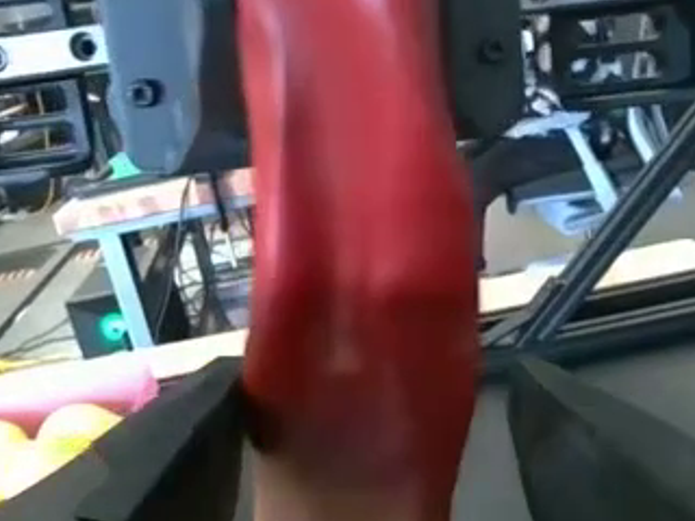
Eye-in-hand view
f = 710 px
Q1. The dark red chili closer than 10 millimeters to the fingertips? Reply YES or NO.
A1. NO

